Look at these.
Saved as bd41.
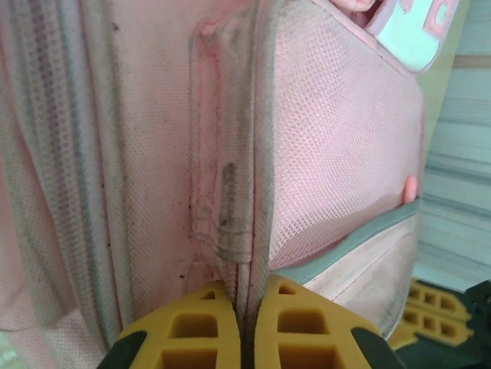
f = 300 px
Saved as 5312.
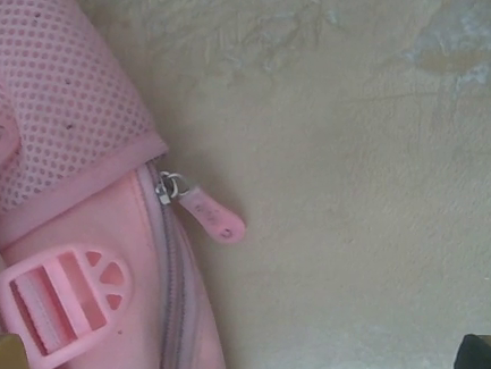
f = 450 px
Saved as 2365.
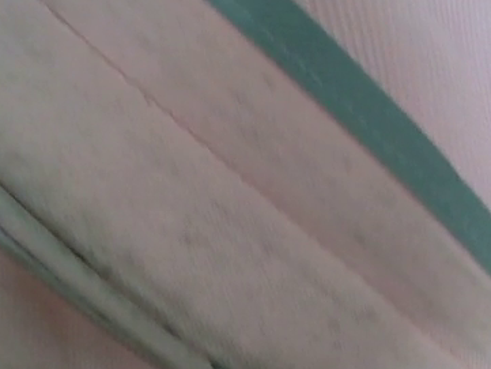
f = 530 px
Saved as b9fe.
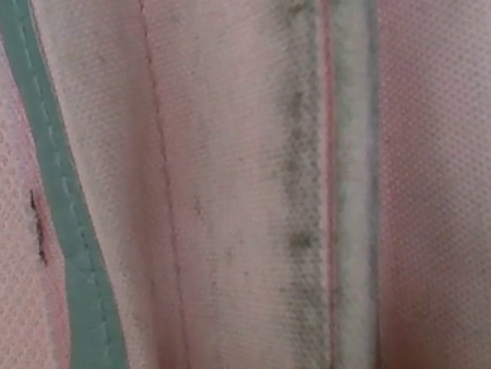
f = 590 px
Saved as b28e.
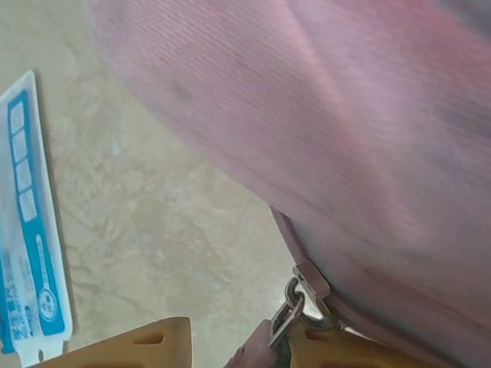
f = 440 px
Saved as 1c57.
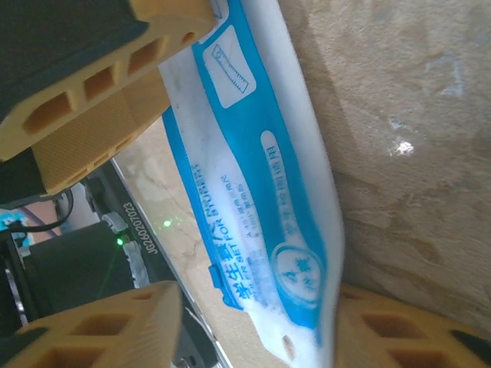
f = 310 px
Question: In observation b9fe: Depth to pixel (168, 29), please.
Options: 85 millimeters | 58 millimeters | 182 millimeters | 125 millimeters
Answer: 85 millimeters

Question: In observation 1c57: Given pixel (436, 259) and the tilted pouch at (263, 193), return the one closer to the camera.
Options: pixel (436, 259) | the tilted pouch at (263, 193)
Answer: pixel (436, 259)

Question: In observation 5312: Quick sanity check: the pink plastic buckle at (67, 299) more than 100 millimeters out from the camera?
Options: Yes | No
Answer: Yes

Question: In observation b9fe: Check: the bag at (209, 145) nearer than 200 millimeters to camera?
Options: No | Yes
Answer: Yes

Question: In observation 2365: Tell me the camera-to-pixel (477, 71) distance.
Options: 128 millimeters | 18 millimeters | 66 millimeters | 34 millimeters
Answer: 128 millimeters

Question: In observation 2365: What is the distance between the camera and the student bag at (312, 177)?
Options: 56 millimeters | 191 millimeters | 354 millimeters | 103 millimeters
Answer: 103 millimeters

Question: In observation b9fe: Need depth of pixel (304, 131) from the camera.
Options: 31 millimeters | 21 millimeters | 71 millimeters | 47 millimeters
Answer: 71 millimeters

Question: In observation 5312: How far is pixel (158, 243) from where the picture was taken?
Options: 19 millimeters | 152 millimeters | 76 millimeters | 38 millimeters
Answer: 152 millimeters

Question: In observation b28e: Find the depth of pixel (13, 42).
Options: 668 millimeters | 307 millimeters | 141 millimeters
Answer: 307 millimeters

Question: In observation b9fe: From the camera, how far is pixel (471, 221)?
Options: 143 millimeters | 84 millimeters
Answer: 84 millimeters

